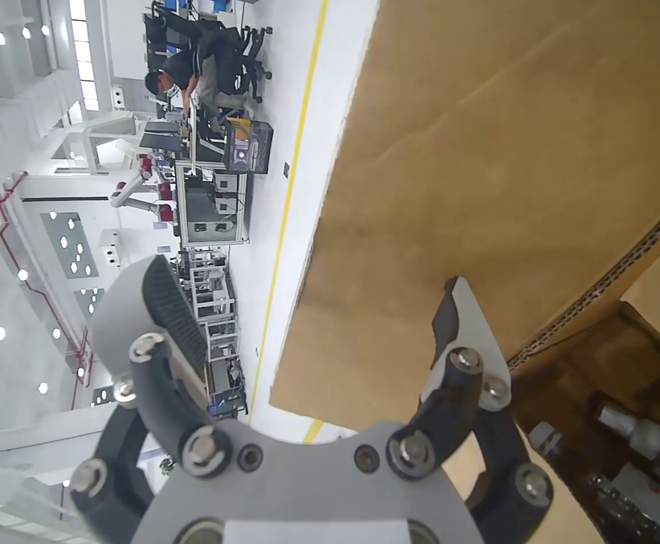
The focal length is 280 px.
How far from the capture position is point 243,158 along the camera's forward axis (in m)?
2.672

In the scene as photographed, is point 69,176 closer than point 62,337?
Yes

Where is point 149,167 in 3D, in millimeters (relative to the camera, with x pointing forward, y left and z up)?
(3092, 2181, 1269)

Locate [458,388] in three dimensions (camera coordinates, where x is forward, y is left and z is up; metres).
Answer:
(0.077, -0.035, -0.032)

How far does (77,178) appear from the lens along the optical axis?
4895mm

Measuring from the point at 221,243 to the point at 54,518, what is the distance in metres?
6.971

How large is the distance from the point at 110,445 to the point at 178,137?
3.438m

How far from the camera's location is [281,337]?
2.939 meters

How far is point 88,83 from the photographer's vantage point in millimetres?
5047

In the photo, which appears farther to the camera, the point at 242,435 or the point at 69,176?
the point at 69,176

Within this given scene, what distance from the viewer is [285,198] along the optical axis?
2461 mm

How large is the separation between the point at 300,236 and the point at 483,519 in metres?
2.244

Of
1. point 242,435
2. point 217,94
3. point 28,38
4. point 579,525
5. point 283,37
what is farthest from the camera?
point 28,38

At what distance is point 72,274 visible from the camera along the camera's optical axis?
18.679ft

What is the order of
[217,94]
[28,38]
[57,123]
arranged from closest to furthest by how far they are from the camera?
[217,94] → [28,38] → [57,123]

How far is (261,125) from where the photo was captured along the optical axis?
101.33 inches

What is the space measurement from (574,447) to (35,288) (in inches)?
305.71

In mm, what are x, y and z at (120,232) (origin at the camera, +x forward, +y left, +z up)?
(5532, 4538, 862)

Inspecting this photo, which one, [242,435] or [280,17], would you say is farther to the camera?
[280,17]

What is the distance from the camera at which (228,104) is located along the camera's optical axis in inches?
113.23

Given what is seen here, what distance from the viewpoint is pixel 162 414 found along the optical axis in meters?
0.066

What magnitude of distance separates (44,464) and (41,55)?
307.28 inches

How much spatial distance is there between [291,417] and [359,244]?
324.9 centimetres
